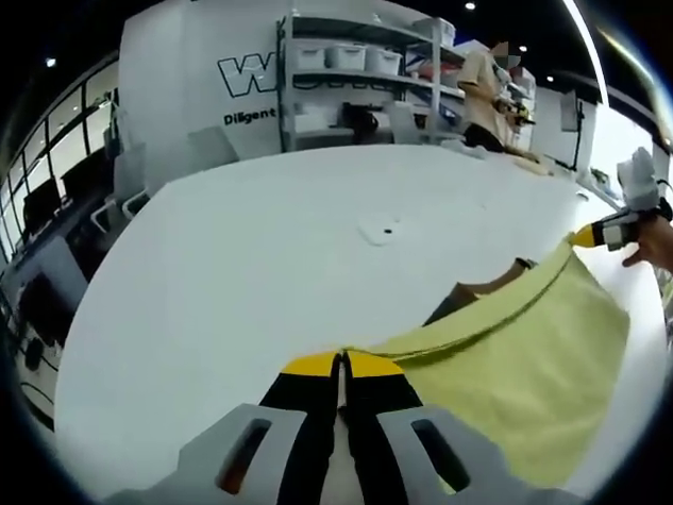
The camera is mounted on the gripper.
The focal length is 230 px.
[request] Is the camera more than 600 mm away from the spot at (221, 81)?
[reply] Yes.
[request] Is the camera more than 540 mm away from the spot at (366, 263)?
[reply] No.
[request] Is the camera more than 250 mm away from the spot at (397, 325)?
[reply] No.
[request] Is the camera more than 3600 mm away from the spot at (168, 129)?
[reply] No.
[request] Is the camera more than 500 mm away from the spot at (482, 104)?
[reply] Yes.
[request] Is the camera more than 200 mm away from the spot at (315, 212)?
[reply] Yes.
